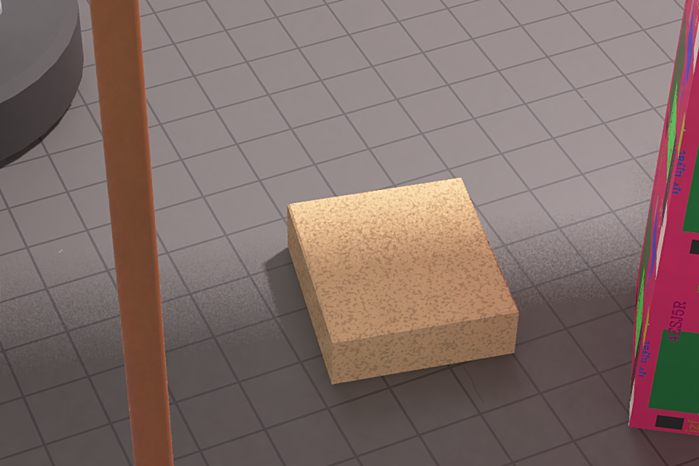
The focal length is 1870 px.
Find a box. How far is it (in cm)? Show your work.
Pixel: (400, 280)
Edge pixels: (303, 295), (496, 262)
Size in the image = √((496 − 303)² + (295 − 262)²) = 196 px
Actual size ≈ 6.9 cm
Distance = focal length × actual size / size in the image = 1870 × 6.9 / 196 = 65.8 cm
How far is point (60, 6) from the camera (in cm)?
74.1
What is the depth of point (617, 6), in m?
0.81
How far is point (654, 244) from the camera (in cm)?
60.6
